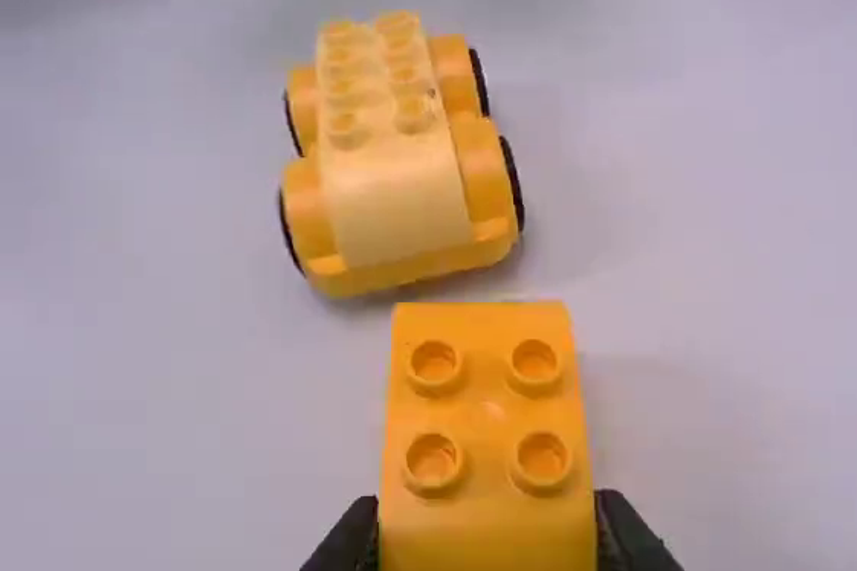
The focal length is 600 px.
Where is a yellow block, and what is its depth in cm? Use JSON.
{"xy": [486, 492], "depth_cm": 8.9}
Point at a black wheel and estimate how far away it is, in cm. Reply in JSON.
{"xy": [507, 150], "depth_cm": 15.6}
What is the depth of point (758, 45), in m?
0.22
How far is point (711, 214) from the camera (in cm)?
17.1
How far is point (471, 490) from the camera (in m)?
0.09
